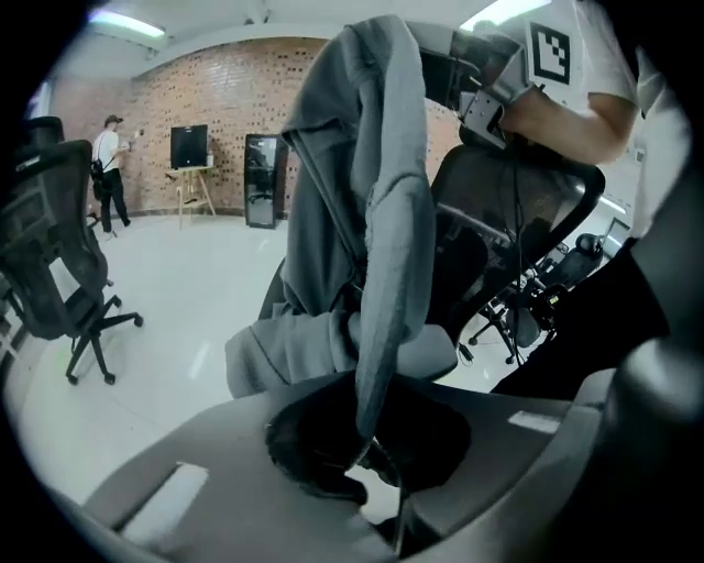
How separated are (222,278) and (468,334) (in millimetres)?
1994

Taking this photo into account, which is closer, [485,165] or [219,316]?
[485,165]

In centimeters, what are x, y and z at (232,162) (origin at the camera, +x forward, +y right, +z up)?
(151.3, -155.3, 154.6)

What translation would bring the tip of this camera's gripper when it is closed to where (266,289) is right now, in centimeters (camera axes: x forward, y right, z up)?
(94.1, -61.7, 2.0)

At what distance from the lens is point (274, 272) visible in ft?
3.986

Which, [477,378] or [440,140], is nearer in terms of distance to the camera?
[477,378]

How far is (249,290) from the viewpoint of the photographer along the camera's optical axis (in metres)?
1.002

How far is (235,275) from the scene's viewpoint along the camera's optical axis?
3.538ft

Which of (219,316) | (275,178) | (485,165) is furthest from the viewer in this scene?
(275,178)

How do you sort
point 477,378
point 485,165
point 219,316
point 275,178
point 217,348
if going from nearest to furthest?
point 485,165 → point 217,348 → point 219,316 → point 477,378 → point 275,178

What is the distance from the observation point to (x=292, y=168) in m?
1.739

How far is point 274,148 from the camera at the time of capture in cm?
126.0

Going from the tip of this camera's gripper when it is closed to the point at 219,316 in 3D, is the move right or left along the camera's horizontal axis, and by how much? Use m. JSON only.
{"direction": "left", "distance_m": 0.798}

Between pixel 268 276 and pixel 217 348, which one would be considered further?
pixel 268 276

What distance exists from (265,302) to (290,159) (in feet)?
6.765

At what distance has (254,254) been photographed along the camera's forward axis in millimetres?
1330

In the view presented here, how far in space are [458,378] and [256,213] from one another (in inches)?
94.70

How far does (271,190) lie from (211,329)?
4.820 feet

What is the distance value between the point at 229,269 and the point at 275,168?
3.652ft

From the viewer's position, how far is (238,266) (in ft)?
3.800

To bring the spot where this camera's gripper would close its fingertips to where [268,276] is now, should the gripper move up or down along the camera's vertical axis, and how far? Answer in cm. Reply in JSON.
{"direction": "up", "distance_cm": 11.6}

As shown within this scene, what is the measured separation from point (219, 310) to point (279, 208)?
4.805ft

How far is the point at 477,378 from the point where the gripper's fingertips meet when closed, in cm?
136.9

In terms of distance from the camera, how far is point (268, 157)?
1299mm

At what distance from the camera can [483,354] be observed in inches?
44.28

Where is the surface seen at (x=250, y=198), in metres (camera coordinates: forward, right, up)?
(1.502, -1.148, 0.939)

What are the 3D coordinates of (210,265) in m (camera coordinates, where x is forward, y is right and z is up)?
(1.081, -1.171, 0.156)
